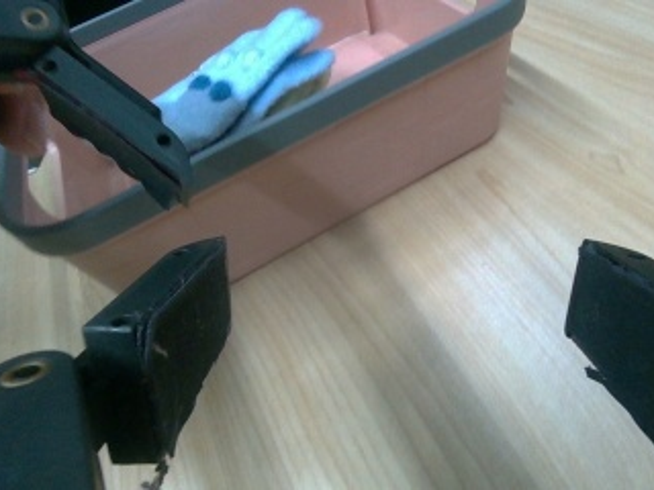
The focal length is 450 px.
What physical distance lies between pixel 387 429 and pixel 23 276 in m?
0.26

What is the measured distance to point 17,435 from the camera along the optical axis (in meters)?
0.05

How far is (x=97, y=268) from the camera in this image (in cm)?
20.3

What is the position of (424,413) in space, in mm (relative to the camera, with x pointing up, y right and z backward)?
(-71, 41, -185)

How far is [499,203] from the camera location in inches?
9.37

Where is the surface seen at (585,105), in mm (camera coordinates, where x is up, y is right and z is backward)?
(87, 161, -265)

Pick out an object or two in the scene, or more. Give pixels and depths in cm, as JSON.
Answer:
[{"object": "bin", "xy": [352, 154], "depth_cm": 22.0}]

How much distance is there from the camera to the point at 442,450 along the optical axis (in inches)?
6.88

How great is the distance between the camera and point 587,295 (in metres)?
0.08

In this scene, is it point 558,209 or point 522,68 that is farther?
point 522,68

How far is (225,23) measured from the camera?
32.6 cm

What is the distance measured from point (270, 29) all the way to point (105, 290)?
0.18m

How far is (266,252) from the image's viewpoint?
24.3cm

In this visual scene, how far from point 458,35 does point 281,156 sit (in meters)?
0.10

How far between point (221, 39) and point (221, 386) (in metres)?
0.25

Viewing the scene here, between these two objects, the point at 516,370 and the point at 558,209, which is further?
the point at 558,209

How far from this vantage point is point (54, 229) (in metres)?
0.18

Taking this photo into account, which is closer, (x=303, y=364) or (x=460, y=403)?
(x=460, y=403)
